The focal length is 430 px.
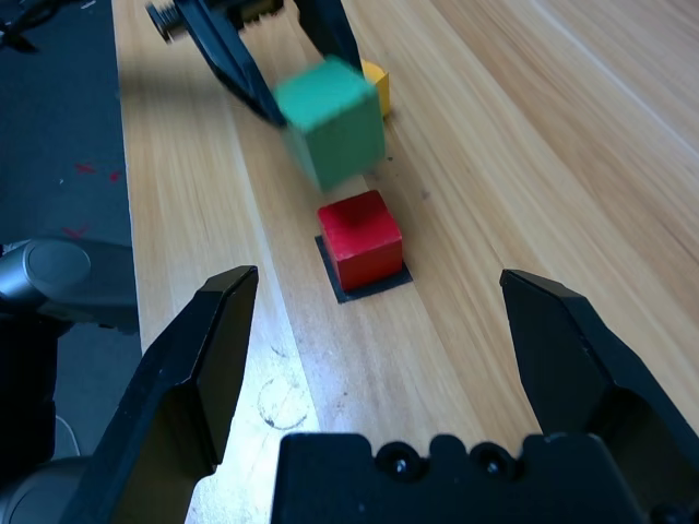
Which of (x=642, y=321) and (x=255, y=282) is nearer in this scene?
(x=255, y=282)

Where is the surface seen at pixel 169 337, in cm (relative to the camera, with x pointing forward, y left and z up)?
(8.9, 3.6, -1.6)

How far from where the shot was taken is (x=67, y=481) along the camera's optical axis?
359 millimetres

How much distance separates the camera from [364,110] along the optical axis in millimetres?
195

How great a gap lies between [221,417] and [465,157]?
277mm

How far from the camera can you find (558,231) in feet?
0.916

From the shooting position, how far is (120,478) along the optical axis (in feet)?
0.205

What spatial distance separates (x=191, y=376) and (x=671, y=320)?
268 mm

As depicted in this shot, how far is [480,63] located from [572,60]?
77mm

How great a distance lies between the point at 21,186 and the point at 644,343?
174.9 centimetres

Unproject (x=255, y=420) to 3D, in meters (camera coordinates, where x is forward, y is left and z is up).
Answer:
(0.235, 0.048, -0.088)

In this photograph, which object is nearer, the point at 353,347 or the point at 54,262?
the point at 353,347

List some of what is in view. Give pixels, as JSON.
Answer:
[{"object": "yellow block", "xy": [375, 78]}]

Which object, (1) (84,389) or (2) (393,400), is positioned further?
(1) (84,389)

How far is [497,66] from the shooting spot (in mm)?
370

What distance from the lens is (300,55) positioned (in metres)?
0.400

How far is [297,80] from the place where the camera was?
21.0 cm

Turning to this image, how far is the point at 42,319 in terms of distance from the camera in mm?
454
